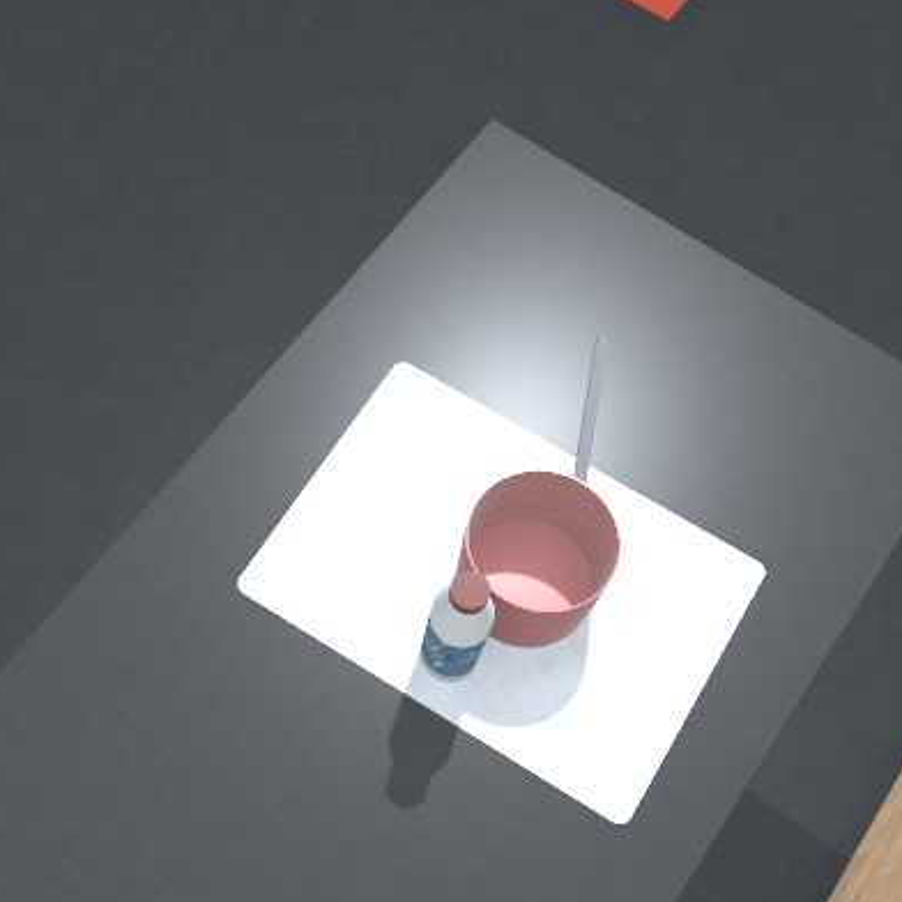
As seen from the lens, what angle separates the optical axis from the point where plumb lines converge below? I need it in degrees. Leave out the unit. 28
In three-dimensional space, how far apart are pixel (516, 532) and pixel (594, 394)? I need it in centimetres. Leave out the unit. 16
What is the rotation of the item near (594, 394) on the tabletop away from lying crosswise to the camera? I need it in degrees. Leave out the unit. 80
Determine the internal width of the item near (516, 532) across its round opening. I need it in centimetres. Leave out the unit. 12
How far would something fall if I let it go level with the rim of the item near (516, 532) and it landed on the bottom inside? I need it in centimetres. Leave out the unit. 9
